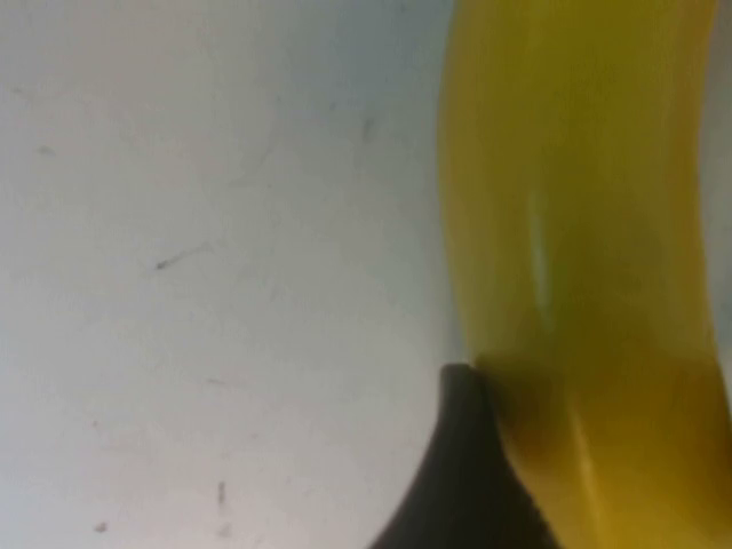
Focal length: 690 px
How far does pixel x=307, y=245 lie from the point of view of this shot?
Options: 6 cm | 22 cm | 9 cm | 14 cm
14 cm
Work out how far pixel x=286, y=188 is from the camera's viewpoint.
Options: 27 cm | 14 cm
14 cm
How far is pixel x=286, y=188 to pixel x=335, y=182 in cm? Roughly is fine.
1 cm
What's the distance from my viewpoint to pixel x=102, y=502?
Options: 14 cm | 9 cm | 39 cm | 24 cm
14 cm
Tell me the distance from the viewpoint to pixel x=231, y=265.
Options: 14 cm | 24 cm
14 cm
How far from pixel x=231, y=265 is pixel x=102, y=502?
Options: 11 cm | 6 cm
6 cm
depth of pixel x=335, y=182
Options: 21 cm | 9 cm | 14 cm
14 cm
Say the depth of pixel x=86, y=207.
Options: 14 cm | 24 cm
14 cm
